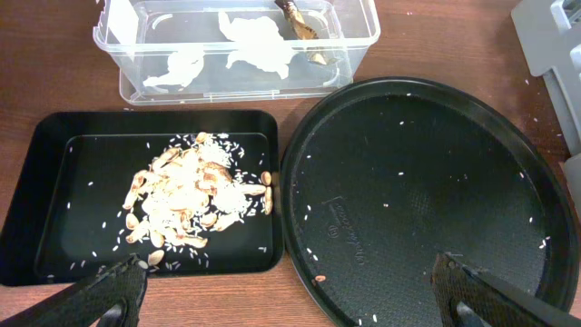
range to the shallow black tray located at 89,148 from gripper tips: 364 millimeters
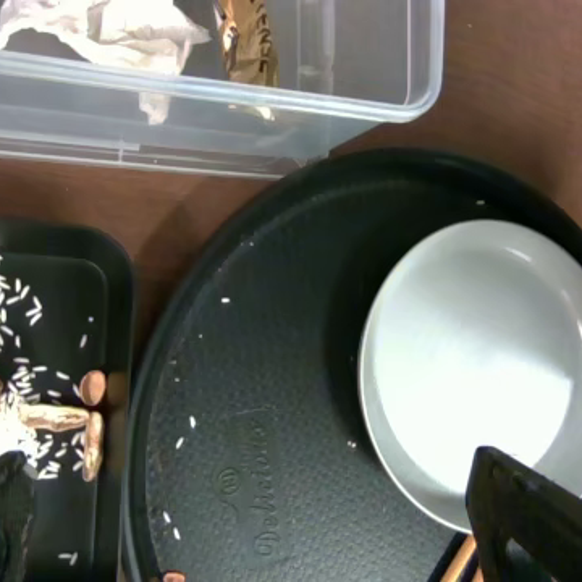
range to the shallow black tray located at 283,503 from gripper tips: 222 millimeters
